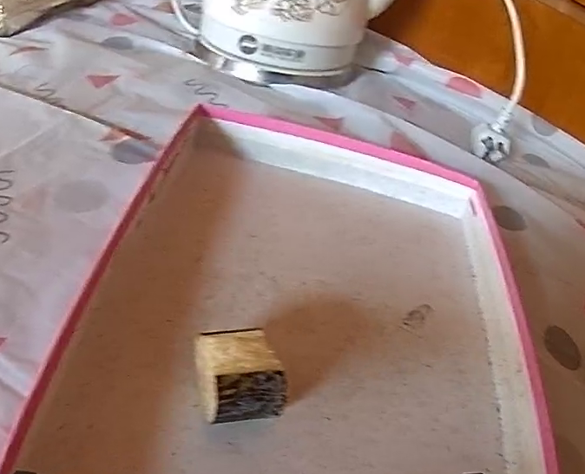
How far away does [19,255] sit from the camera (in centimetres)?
23.3

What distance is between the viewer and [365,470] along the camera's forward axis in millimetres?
186

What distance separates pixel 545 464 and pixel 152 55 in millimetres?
431

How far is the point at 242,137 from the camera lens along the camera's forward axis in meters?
0.33

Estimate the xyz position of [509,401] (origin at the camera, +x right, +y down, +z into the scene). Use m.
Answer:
(0.100, 0.071, 0.220)

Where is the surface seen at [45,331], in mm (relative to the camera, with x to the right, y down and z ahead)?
(-103, 37, 203)

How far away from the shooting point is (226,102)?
39.9 centimetres

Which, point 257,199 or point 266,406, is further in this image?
point 257,199

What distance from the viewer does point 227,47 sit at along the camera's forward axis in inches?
17.59

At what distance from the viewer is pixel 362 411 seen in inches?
8.16

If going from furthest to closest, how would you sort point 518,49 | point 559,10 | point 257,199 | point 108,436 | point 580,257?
point 559,10, point 518,49, point 580,257, point 257,199, point 108,436

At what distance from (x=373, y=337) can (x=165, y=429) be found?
0.351 feet

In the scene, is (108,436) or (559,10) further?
(559,10)

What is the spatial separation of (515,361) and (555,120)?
384 mm

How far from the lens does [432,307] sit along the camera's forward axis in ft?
0.88

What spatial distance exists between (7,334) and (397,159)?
24.6cm

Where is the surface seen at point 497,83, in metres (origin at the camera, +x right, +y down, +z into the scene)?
(0.218, -0.169, 0.523)

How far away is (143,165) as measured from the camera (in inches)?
12.35

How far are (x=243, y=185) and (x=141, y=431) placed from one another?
0.17 m

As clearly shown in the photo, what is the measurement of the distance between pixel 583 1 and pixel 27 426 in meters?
0.56

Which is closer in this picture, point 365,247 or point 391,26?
point 365,247

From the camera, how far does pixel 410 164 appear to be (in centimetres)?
33.3

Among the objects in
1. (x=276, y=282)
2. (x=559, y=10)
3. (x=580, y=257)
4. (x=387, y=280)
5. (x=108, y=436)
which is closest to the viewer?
(x=108, y=436)
